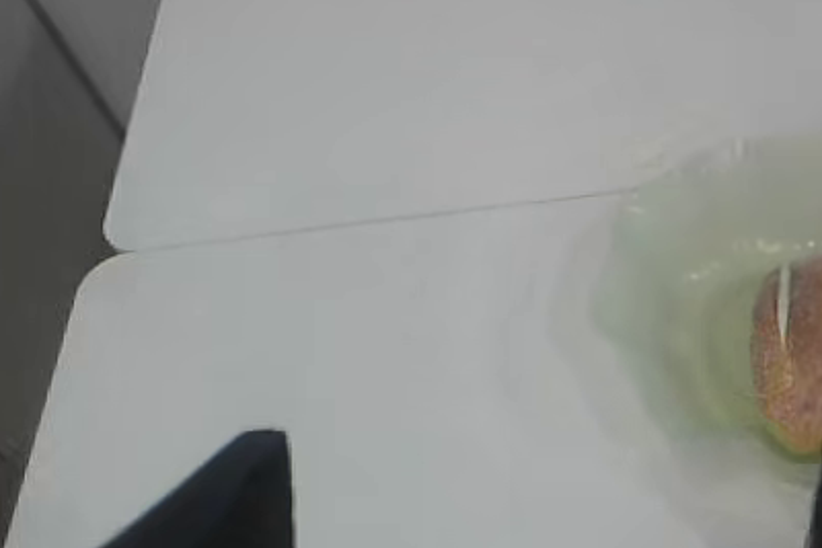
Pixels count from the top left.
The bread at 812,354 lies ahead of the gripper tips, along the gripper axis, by 13.6 inches.
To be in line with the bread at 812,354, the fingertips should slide 5.2 inches to the right.
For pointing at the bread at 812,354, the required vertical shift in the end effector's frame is down.
